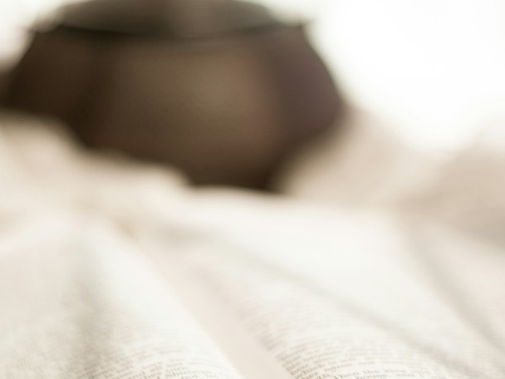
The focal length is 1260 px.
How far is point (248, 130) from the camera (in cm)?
57.2
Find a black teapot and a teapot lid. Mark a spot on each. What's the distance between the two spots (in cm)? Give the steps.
Black teapot: at (169, 76), depth: about 55.7 cm
Teapot lid: at (164, 7), depth: about 55.6 cm
Gap in the image plane: about 3.1 cm
Depth gap = 55.7 - 55.6 = 0.1 cm
Distance = sqrt(gap in the image plane^2 + depth gap^2) = sqrt(3.1^2 + 0.1^2) = 3.1 cm
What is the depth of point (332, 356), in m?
0.423
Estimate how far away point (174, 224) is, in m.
0.531
